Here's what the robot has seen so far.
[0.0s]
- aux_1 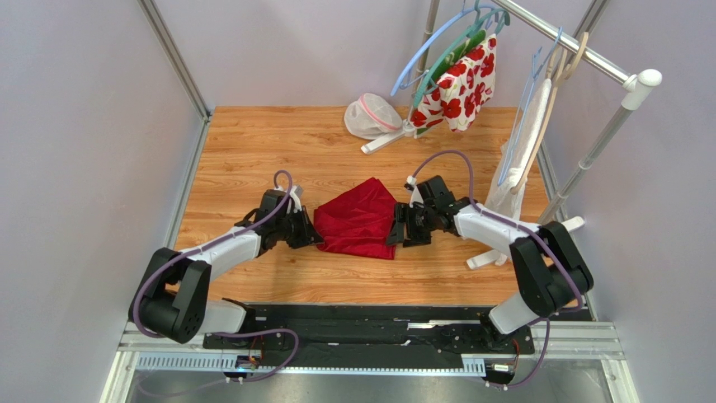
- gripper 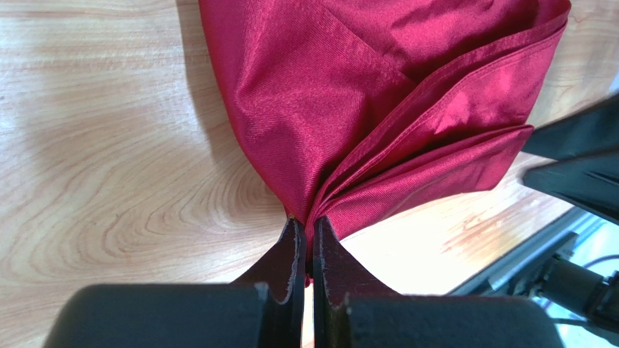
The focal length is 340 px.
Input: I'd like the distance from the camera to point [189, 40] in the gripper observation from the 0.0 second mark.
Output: I'd estimate 4.9in.
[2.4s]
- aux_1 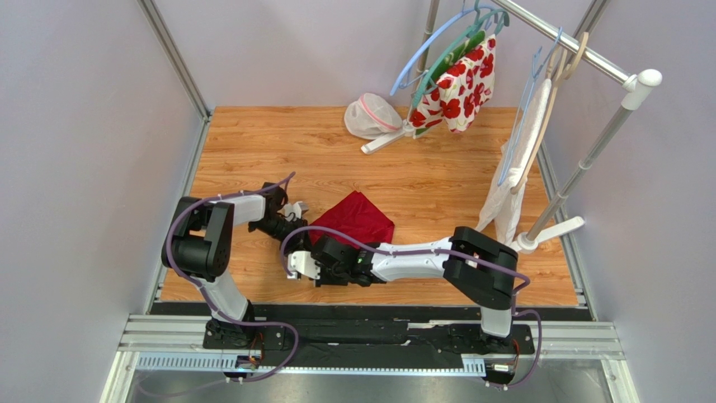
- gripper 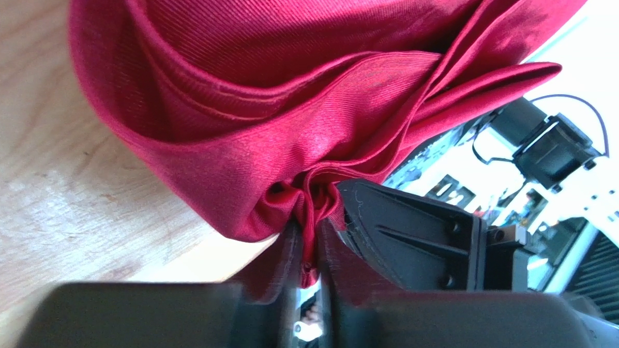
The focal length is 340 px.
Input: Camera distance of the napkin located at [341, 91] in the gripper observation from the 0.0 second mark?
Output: Approximately 6.7in.
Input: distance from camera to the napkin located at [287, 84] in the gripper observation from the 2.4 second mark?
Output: Approximately 3.1in.
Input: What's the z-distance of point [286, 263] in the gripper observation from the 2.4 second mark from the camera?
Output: Depth: 3.6in.
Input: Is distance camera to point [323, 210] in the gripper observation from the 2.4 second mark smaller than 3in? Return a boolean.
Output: false
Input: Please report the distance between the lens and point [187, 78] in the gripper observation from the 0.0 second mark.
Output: It's roughly 5.1in from the lens.
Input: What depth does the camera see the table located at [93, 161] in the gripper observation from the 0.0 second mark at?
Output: Approximately 4.7in.
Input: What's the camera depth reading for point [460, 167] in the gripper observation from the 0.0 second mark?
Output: Close to 9.2in.
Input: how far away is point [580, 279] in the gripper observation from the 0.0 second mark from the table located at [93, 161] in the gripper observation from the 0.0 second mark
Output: About 21.9in apart.
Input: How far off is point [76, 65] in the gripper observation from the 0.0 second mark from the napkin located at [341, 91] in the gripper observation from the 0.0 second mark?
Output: That's roughly 4.4in.
